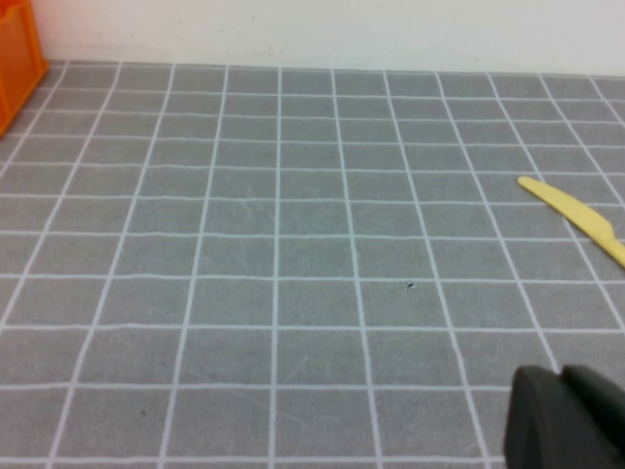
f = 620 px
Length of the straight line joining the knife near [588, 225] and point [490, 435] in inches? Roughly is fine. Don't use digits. Seven inches
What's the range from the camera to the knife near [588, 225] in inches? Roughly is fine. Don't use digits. Sixteen inches
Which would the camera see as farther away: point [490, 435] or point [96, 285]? Point [96, 285]
